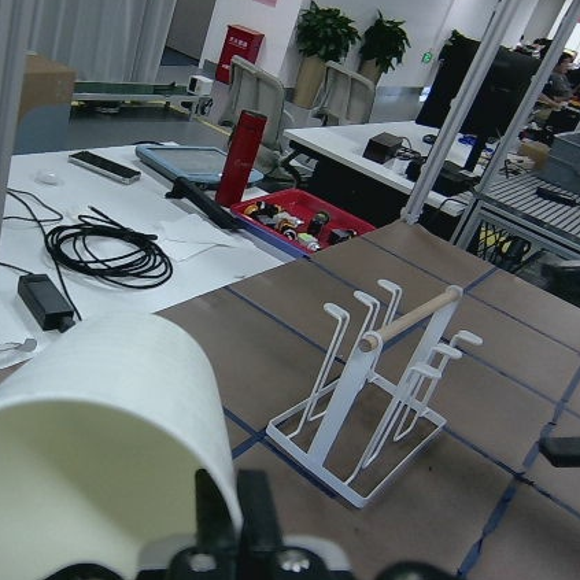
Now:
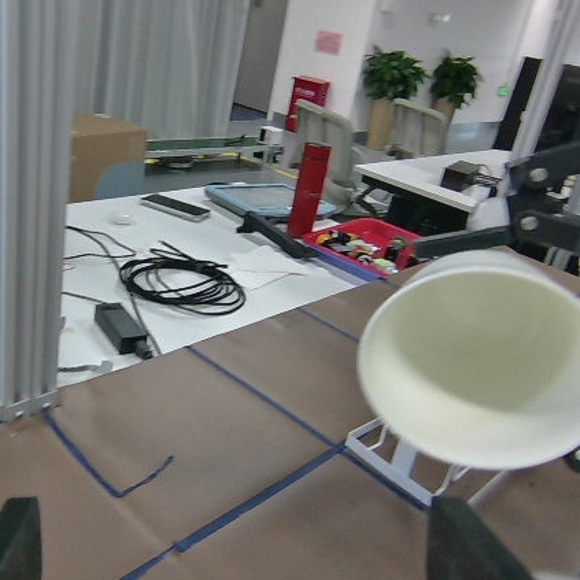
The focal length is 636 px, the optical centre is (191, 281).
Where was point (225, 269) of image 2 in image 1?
[154, 240]
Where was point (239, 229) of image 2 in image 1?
[168, 194]
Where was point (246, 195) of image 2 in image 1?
[177, 158]
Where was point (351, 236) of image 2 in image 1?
[278, 208]
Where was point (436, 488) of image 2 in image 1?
[347, 476]
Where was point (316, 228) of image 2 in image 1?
[244, 197]
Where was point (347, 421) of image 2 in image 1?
[269, 408]
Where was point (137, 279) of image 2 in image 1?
[64, 246]
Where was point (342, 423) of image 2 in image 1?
[263, 410]
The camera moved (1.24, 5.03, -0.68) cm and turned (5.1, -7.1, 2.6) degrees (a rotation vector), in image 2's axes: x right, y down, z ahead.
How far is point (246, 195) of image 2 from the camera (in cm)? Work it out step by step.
In image 1: (177, 158)
Lens distortion: small
Without the rotation = (177, 158) rotated by (-5.1, 7.1, -2.6) degrees = (251, 214)
Shift in y = 214 - 195 = 19 px
Pixels from centre = 214 - 281 = -67 px
Depth = (focal length × move down - pixels from centre × move ahead) / shift = (636 × 5.03 - (-67) × (-0.68)) / 19 = (3199.08 - 45.56) / 19 = 3153.52 / 19 = 166.0 cm
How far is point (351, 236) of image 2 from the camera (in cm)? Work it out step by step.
In image 1: (278, 208)
Lens distortion: small
Without the rotation = (278, 208) rotated by (-5.1, 7.1, -2.6) degrees = (357, 258)
Shift in y = 258 - 236 = 22 px
Pixels from centre = 258 - 281 = -23 px
Depth = (focal length × move down - pixels from centre × move ahead) / shift = (636 × 5.03 - (-23) × (-0.68)) / 22 = (3199.08 - 15.64) / 22 = 3183.44 / 22 = 144.7 cm
